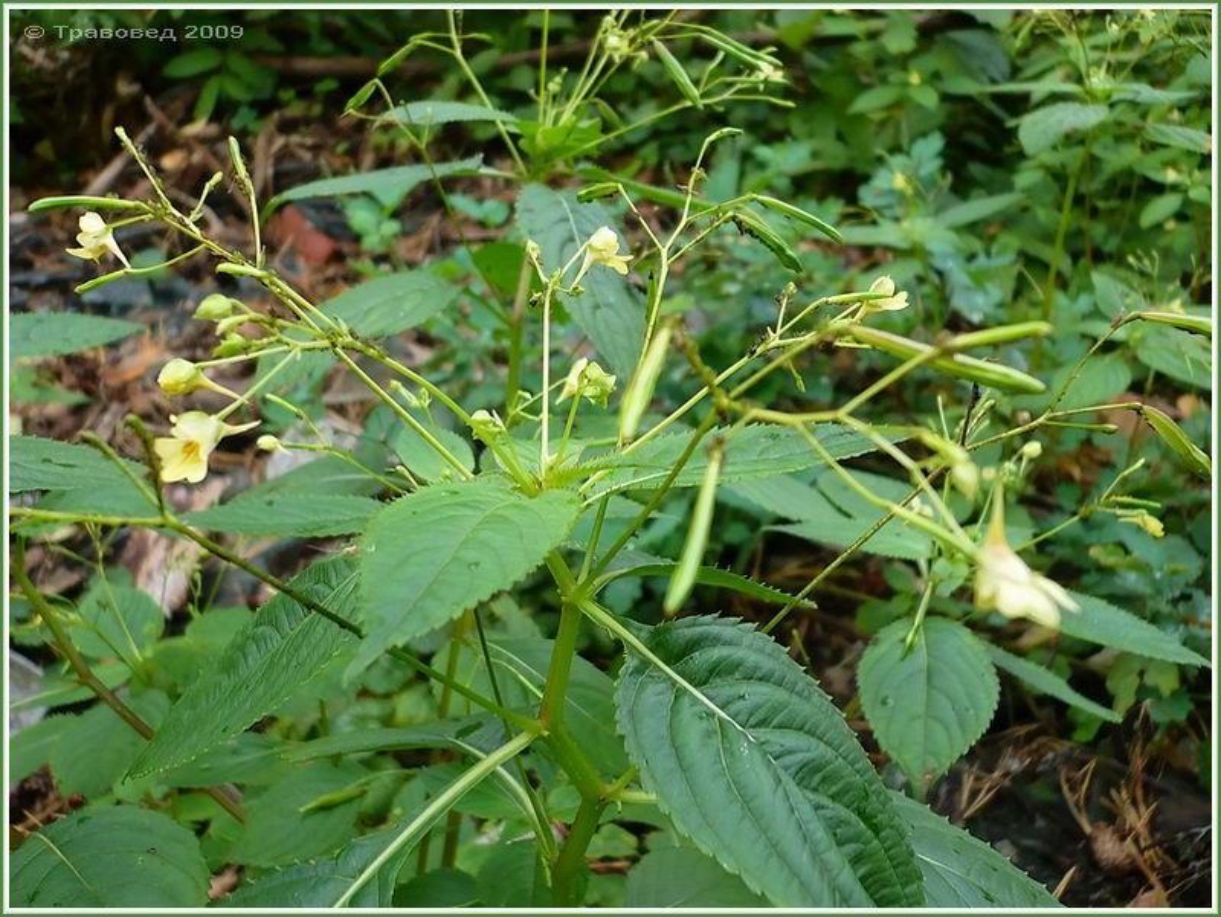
Q: Whats the length of the elongated seed capsule at (948,362)
[inches]
A: 0.9
Q: Depth reading at the green leaf at (762,768), in inches?
A: 7.6
Q: I need the actual distance from the elongated seed capsule at (948,362) to the yellow flower at (1015,580), not the on-screen one. [inches]
A: 1.0
